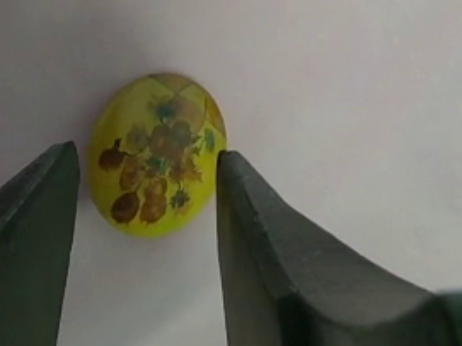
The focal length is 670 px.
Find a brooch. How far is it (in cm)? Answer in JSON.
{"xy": [161, 152], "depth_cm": 16.8}
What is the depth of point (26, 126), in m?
0.16
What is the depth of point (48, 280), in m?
0.12
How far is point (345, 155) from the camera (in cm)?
21.5
